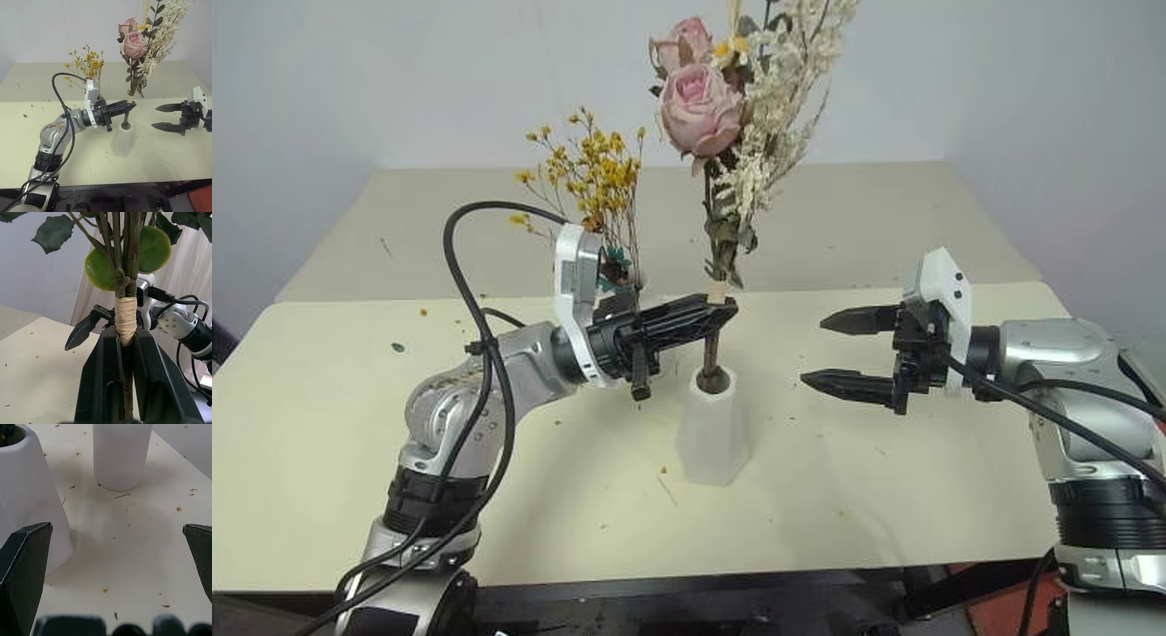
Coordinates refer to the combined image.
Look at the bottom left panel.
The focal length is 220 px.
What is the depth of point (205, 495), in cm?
32.8
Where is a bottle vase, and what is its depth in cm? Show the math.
Pixel: (122, 436)
Endpoints: (92, 433), (151, 433)
Apparent span = 151 − 92 = 59 px
Actual span ≈ 7.4 cm
Distance from the camera = focal length × actual span / apparent span = 220 × 7.4 / 59 = 27.6 cm
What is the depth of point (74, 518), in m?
0.30
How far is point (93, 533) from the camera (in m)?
0.29
